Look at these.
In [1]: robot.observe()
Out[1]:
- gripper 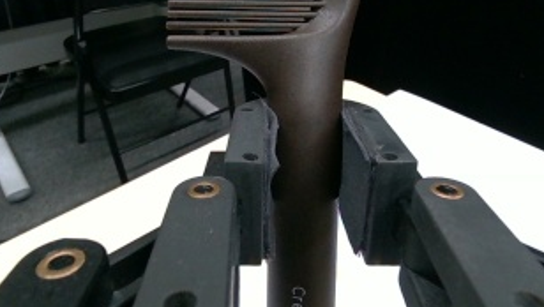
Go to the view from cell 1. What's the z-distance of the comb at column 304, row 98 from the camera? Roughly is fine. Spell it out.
four inches
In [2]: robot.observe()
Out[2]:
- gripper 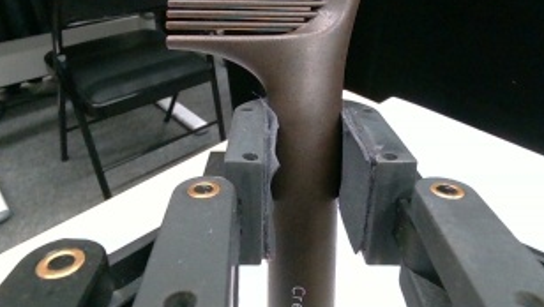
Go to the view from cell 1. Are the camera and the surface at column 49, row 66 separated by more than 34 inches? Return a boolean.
true
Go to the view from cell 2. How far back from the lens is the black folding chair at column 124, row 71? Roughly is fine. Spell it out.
forty-three inches
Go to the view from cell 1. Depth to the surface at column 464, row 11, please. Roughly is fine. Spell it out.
thirty-two inches
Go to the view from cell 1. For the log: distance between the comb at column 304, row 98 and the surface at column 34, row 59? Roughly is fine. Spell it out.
sixty-five inches
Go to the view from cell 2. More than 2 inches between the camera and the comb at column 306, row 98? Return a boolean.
true
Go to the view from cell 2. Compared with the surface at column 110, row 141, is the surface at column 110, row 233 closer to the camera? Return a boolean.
true
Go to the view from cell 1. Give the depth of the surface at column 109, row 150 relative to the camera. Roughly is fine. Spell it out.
fifty-eight inches
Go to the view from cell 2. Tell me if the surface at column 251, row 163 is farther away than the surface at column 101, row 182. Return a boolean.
false
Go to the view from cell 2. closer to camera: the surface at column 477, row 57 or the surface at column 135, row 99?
the surface at column 477, row 57
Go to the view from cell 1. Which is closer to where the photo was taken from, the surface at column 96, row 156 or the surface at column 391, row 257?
the surface at column 391, row 257
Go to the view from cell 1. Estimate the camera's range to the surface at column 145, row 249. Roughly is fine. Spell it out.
three inches
